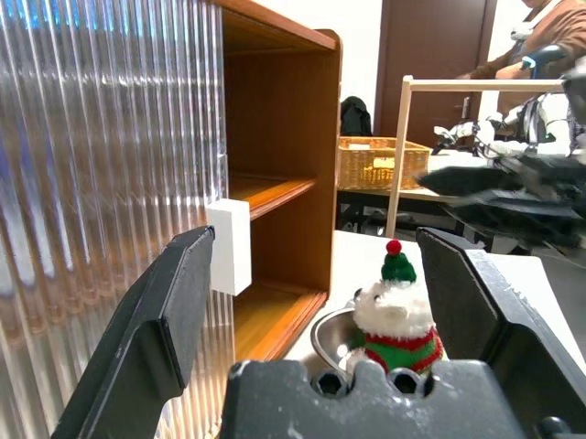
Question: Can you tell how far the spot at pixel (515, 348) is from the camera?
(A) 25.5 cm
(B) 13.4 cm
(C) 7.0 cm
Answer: C

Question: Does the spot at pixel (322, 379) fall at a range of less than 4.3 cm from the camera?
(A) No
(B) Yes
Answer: A

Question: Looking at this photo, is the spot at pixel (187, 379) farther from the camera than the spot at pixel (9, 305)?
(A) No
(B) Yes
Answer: A

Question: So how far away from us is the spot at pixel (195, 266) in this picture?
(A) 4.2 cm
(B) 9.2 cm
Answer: B

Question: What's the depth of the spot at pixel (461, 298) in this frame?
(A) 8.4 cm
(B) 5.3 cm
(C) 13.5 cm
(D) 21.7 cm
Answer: A

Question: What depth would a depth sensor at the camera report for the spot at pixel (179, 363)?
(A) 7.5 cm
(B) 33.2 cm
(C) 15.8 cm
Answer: A

